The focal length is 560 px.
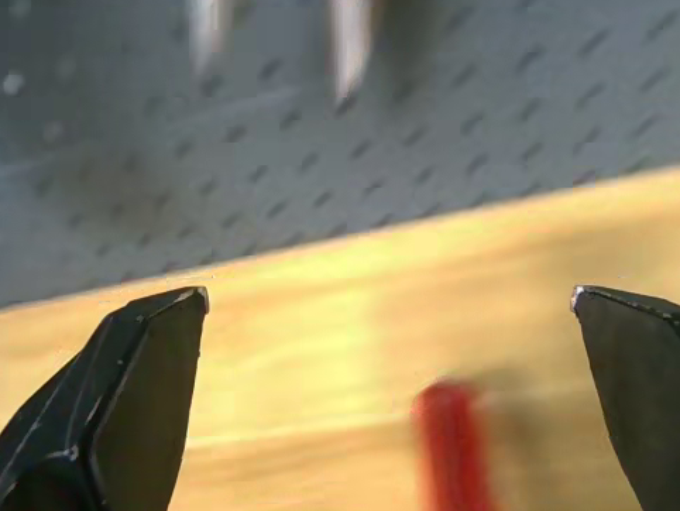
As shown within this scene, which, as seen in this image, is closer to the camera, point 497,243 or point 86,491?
point 86,491

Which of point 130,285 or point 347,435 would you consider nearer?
point 347,435

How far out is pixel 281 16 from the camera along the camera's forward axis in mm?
195

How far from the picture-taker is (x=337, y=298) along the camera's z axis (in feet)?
0.912

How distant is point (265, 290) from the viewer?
11.67 inches

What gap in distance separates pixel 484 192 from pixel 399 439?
12.4 cm

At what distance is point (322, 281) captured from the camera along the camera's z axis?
288 millimetres

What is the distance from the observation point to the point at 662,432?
0.258ft

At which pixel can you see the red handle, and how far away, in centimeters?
(456,469), 19.9 centimeters

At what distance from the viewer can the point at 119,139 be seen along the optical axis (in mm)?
243

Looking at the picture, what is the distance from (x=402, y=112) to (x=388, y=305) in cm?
9.0

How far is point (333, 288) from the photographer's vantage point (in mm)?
283

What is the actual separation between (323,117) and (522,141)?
8.9cm

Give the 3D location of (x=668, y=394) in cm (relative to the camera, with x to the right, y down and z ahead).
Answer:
(4.6, 2.0, 7.7)

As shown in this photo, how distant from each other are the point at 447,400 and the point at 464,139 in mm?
112

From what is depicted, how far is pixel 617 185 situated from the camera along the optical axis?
26.4 cm

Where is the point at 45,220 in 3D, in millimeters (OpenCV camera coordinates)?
(-152, -18, 287)
